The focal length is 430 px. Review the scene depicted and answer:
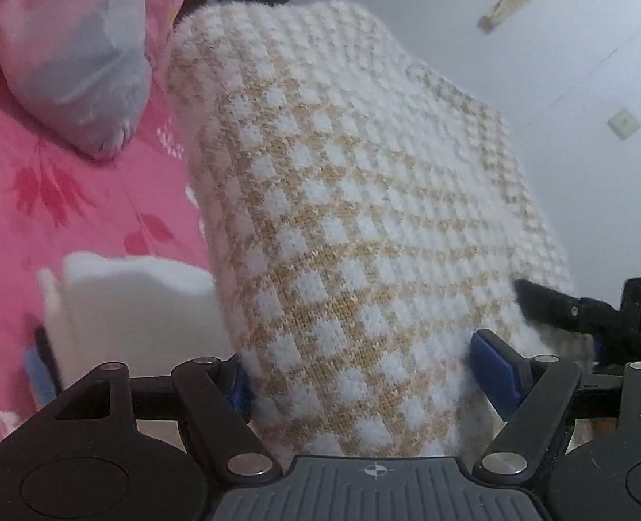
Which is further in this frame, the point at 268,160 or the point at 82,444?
the point at 268,160

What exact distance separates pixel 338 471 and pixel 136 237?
0.537m

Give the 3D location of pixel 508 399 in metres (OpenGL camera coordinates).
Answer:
(0.048, -0.038, -0.101)

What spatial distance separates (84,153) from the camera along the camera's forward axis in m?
0.533

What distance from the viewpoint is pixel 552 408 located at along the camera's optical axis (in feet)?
0.241

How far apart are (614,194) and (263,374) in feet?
4.247

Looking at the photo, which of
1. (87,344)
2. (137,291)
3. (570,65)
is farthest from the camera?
(570,65)

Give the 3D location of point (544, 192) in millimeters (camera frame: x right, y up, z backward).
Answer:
(665, 201, -1148)

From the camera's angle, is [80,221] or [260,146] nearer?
[260,146]

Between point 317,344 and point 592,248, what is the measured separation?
1.243m

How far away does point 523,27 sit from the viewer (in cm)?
119.1

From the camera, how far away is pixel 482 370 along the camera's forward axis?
0.391ft

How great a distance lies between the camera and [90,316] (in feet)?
0.859

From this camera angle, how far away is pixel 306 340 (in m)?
0.105

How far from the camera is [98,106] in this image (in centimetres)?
48.3

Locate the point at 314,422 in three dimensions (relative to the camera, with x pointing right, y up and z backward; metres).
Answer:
(-0.002, -0.040, -0.102)

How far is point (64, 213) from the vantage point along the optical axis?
1.470 ft

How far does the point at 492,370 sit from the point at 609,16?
1548 millimetres

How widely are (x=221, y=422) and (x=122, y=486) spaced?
0.025m

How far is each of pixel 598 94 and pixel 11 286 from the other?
147.2cm

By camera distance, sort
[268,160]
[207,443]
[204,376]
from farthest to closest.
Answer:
1. [268,160]
2. [204,376]
3. [207,443]

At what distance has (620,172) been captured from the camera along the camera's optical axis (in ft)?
3.379

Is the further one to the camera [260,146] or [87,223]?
[87,223]
